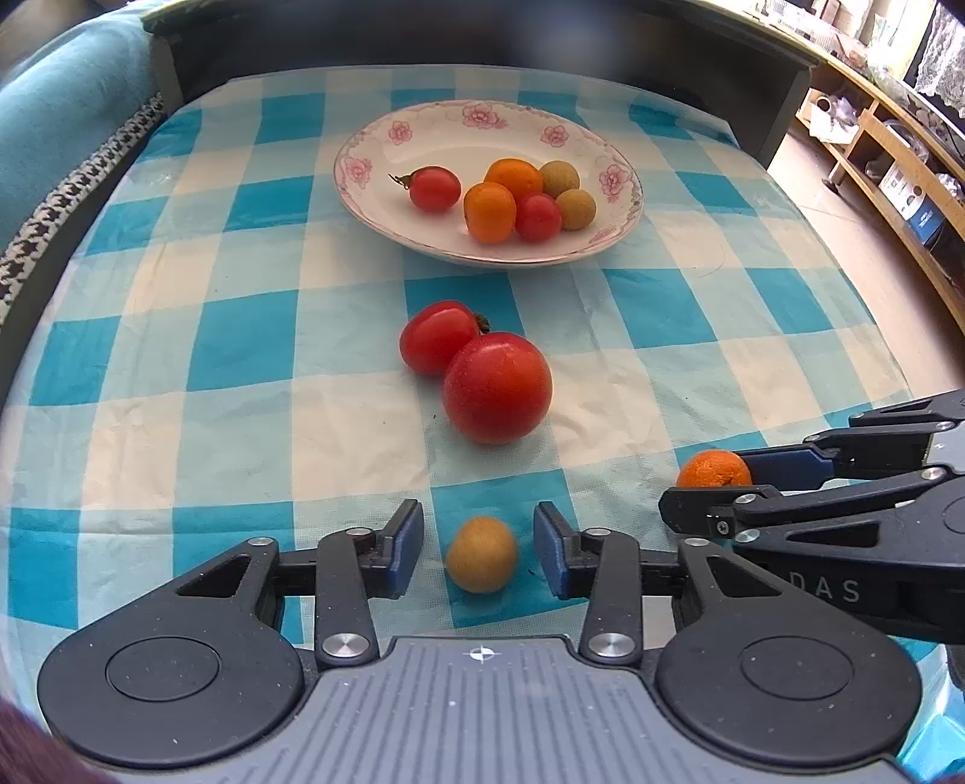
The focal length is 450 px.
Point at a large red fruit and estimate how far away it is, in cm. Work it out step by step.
Position in the image: (497, 385)
Edges: (447, 413), (546, 364)
Size in pixels = √((546 - 447)² + (413 - 364)²) = 110 px
Actual size ≈ 4.2 cm
Depth = focal length × actual size / size in pixels = 450 × 4.2 / 110 = 17.2 cm
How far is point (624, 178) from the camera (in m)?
0.245
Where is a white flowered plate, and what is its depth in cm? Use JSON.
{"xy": [460, 137], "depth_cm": 27.9}
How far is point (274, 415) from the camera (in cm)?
18.1
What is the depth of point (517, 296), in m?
0.228
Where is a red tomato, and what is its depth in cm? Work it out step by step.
Position in the image: (447, 325)
Edges: (407, 364), (467, 308)
Size in pixels = √((467 - 407)² + (364 - 308)²) = 82 px
Actual size ≈ 3.5 cm
Depth = focal length × actual size / size in pixels = 450 × 3.5 / 82 = 19.2 cm
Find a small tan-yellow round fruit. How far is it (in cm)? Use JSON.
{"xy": [480, 559], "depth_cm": 13.8}
